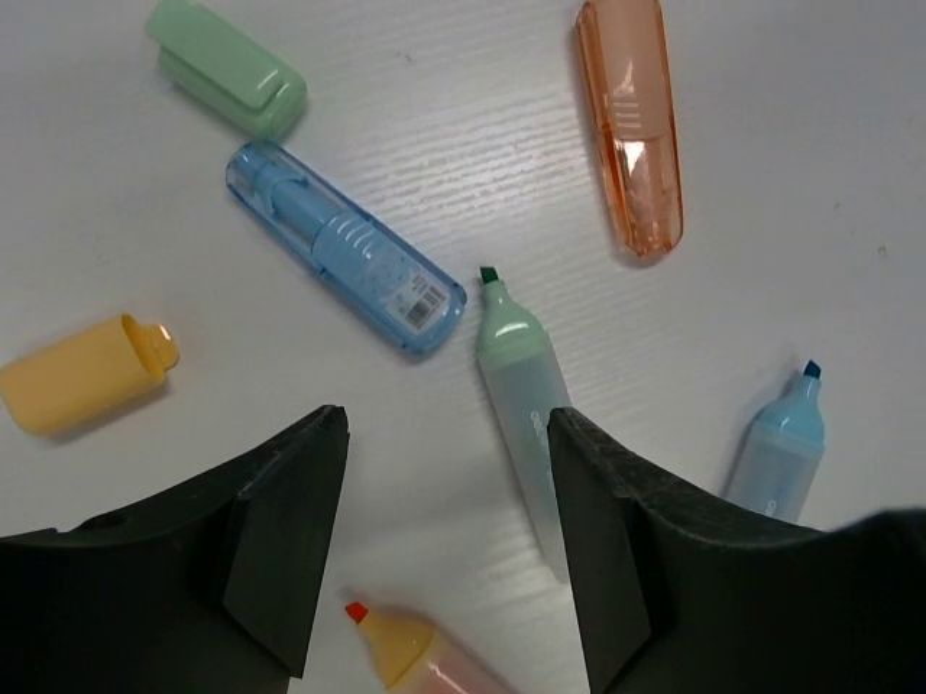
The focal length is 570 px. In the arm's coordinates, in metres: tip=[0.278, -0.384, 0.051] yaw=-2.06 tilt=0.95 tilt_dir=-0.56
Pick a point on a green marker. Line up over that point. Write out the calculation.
Green marker: pixel (524, 392)
Where the gripper would land: (439, 411)
Offset right in the image ≈ 0.028 m
Offset up in the image ≈ 0.006 m
Image right, in the arm's axes = (cos(yaw), sin(yaw)) = (cos(-2.06), sin(-2.06)) = (-0.470, -0.883)
Image up, in the arm's axes = (-sin(yaw), cos(yaw)) = (0.883, -0.470)
Move = offset right * image right + offset up * image up = 0.028 * (-0.470, -0.883) + 0.006 * (0.883, -0.470) = (-0.008, -0.028) m
Target = tip + move = (0.278, -0.384) + (-0.008, -0.028) = (0.270, -0.412) m
Distance to move = sqrt((-0.008)^2 + (-0.028)^2) = 0.029 m
Already lined up (within 0.02 m)? 0.029 >= 0.02, so no
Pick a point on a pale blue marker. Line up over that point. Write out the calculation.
Pale blue marker: pixel (774, 450)
Where the gripper would land: (439, 411)
Offset right in the image ≈ 0.110 m
Offset up in the image ≈ -0.014 m
Image right, in the arm's axes = (cos(yaw), sin(yaw)) = (cos(-2.06), sin(-2.06)) = (-0.470, -0.883)
Image up, in the arm's axes = (-sin(yaw), cos(yaw)) = (0.883, -0.470)
Move = offset right * image right + offset up * image up = 0.110 * (-0.470, -0.883) + (-0.014) * (0.883, -0.470) = (-0.064, -0.091) m
Target = tip + move = (0.278, -0.384) + (-0.064, -0.091) = (0.214, -0.475) m
Distance to move = sqrt((-0.064)^2 + (-0.091)^2) = 0.111 m
Already lined up (within 0.02 m)? 0.111 >= 0.02, so no
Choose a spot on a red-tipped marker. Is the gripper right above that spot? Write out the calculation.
Red-tipped marker: pixel (421, 652)
Where the gripper would land: (439, 411)
Offset right in the image ≈ -0.005 m
Offset up in the image ≈ -0.075 m
Image right, in the arm's axes = (cos(yaw), sin(yaw)) = (cos(-2.06), sin(-2.06)) = (-0.470, -0.883)
Image up, in the arm's axes = (-sin(yaw), cos(yaw)) = (0.883, -0.470)
Move = offset right * image right + offset up * image up = -0.005 * (-0.470, -0.883) + (-0.075) * (0.883, -0.470) = (-0.064, 0.040) m
Target = tip + move = (0.278, -0.384) + (-0.064, 0.040) = (0.214, -0.344) m
Distance to move = sqrt((-0.064)^2 + 0.040^2) = 0.075 m
Lined up (within 0.02 m)? 0.075 >= 0.02, so no
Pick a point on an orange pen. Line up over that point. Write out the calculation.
Orange pen: pixel (630, 122)
Where the gripper would land: (439, 411)
Offset right in the image ≈ 0.060 m
Offset up in the image ≈ 0.091 m
Image right, in the arm's axes = (cos(yaw), sin(yaw)) = (cos(-2.06), sin(-2.06)) = (-0.470, -0.883)
Image up, in the arm's axes = (-sin(yaw), cos(yaw)) = (0.883, -0.470)
Move = offset right * image right + offset up * image up = 0.060 * (-0.470, -0.883) + 0.091 * (0.883, -0.470) = (0.052, -0.096) m
Target = tip + move = (0.278, -0.384) + (0.052, -0.096) = (0.330, -0.480) m
Distance to move = sqrt(0.052^2 + (-0.096)^2) = 0.109 m
Already lined up (within 0.02 m)? 0.109 >= 0.02, so no
